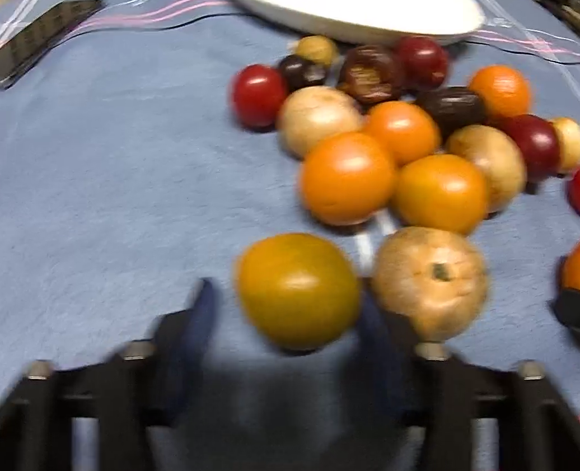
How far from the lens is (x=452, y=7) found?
26.9cm

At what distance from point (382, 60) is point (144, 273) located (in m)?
0.162

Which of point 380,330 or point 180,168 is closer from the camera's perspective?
point 380,330

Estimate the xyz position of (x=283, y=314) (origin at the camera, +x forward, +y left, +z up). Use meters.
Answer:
(0.097, 0.002, -0.023)

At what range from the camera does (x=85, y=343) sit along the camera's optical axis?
109 millimetres

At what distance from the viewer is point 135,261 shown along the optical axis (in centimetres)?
12.9

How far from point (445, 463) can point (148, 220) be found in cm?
13.6

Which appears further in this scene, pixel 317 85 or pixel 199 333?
pixel 317 85

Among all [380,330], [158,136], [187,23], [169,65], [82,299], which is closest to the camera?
[380,330]

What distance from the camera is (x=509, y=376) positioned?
70 mm

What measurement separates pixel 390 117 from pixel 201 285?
0.109m

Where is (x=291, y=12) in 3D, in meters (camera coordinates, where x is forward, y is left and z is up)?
(0.194, -0.002, 0.147)

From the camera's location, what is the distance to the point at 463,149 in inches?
5.63

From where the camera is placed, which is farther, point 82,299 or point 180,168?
point 180,168

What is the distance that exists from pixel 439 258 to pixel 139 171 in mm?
136

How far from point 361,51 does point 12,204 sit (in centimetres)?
21.0

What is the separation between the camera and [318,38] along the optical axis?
0.190 metres

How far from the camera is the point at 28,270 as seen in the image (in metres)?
0.120

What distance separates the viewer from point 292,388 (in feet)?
0.356

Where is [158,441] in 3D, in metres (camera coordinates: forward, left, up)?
(0.094, 0.042, -0.070)

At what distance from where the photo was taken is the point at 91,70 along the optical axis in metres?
0.194

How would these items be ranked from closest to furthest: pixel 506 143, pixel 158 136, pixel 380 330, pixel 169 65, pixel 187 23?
1. pixel 380 330
2. pixel 506 143
3. pixel 158 136
4. pixel 169 65
5. pixel 187 23

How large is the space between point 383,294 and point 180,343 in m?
0.065
